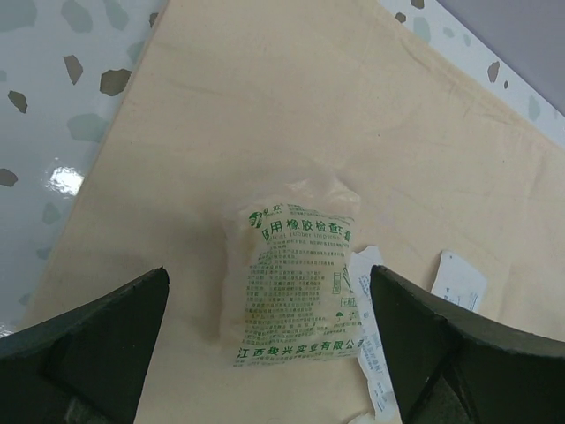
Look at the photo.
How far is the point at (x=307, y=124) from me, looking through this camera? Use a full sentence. The point at (x=307, y=124) lies at roughly 208 mm from the camera.
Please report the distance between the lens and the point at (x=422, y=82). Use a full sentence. The estimated depth of the point at (x=422, y=82) from the camera is 245 mm.
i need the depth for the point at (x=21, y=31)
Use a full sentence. The distance between the lens and the point at (x=21, y=31) is 156 mm.
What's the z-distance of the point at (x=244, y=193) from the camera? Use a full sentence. In camera coordinates, the point at (x=244, y=193) has a depth of 193 mm.
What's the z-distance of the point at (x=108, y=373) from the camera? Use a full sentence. The depth of the point at (x=108, y=373) is 96 mm.
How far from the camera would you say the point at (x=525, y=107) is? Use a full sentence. The image puts the point at (x=525, y=107) at a depth of 299 mm.
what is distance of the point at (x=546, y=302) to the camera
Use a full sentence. The camera is separated from the point at (x=546, y=302) by 299 mm.
